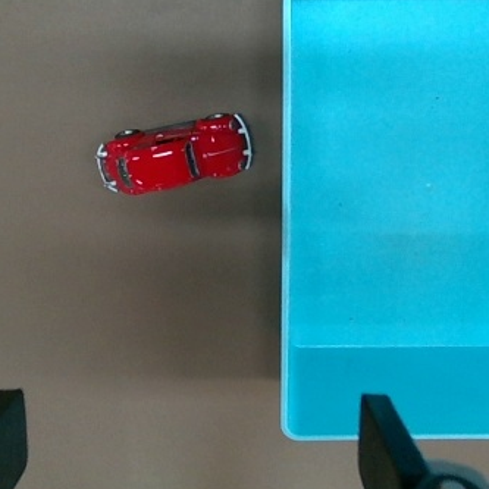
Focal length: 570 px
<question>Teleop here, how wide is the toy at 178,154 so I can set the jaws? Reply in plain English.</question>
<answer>4.5 cm wide.</answer>
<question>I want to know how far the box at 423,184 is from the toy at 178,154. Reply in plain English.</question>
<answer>About 19.3 cm.</answer>
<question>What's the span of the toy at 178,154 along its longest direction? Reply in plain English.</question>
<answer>It's 11.6 cm long.</answer>
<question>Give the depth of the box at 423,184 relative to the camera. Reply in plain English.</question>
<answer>Depth: 44.4 cm.</answer>
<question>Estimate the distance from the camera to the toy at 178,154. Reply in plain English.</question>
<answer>40.4 cm.</answer>
